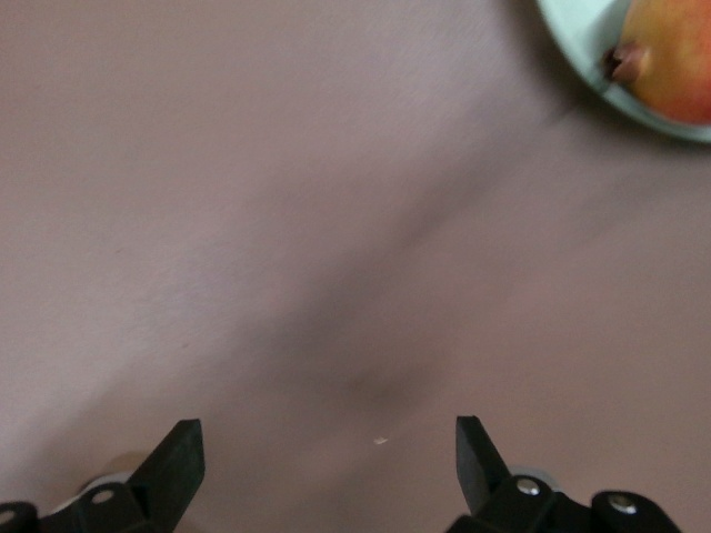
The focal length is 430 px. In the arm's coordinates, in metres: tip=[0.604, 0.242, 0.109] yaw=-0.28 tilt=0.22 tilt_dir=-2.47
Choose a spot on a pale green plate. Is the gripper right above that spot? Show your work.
Pale green plate: pixel (586, 27)
Spot straight below the gripper: (361, 312)
Error right in the image: about 0.110 m
Error up in the image: about 0.154 m
Image right, in the arm's axes = (cos(yaw), sin(yaw)) = (cos(-0.28), sin(-0.28)) = (0.961, -0.276)
Image up, in the arm's axes = (-sin(yaw), cos(yaw)) = (0.276, 0.961)
Move = error right * image right + error up * image up = 0.110 * (0.961, -0.276) + 0.154 * (0.276, 0.961) = (0.148, 0.118) m
Goal = tip + move = (0.604, 0.242) + (0.148, 0.118) = (0.752, 0.360) m
Length of the move = sqrt(0.148^2 + 0.118^2) = 0.189 m
Lined up (within 0.02 m)? 0.189 >= 0.02, so no
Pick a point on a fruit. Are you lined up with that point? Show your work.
Fruit: pixel (660, 58)
Spot straight below the gripper: (361, 312)
Error right in the image: about 0.131 m
Error up in the image: about 0.135 m
Image right, in the arm's axes = (cos(yaw), sin(yaw)) = (cos(-0.28), sin(-0.28)) = (0.961, -0.276)
Image up, in the arm's axes = (-sin(yaw), cos(yaw)) = (0.276, 0.961)
Move = error right * image right + error up * image up = 0.131 * (0.961, -0.276) + 0.135 * (0.276, 0.961) = (0.163, 0.094) m
Goal = tip + move = (0.604, 0.242) + (0.163, 0.094) = (0.767, 0.336) m
Length of the move = sqrt(0.163^2 + 0.094^2) = 0.188 m
Lined up (within 0.02 m)? 0.188 >= 0.02, so no
